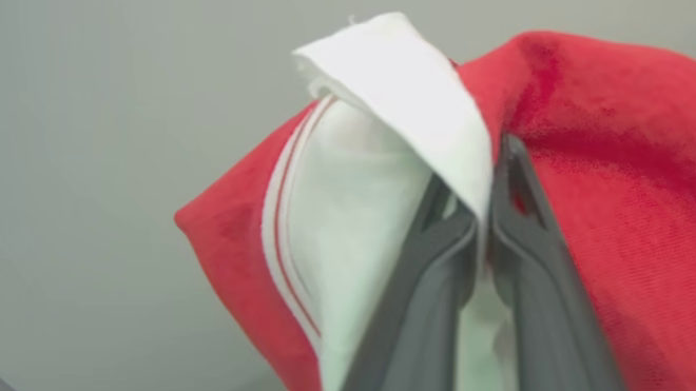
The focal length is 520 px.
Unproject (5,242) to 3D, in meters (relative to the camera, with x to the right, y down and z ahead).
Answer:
(-0.299, 0.039, 0.533)

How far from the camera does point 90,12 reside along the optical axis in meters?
0.438

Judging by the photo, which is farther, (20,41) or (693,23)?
(693,23)

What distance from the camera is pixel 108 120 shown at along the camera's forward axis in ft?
1.609

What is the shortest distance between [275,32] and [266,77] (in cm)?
4.4

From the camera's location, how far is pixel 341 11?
0.481 metres

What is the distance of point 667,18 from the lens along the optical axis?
0.579 metres

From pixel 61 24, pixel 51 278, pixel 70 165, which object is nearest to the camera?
pixel 61 24

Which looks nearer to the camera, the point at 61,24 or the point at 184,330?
the point at 61,24

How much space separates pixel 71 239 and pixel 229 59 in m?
0.226

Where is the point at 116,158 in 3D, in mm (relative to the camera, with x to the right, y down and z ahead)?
(-203, -36, 512)

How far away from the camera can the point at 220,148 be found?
0.530 metres

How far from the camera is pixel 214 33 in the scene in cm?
46.8

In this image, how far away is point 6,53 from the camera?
0.442m

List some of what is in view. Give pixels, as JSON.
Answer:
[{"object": "garment", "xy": [684, 260]}]

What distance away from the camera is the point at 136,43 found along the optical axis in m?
0.459

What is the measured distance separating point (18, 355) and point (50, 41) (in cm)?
33.5

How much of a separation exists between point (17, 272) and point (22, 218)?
2.36 inches
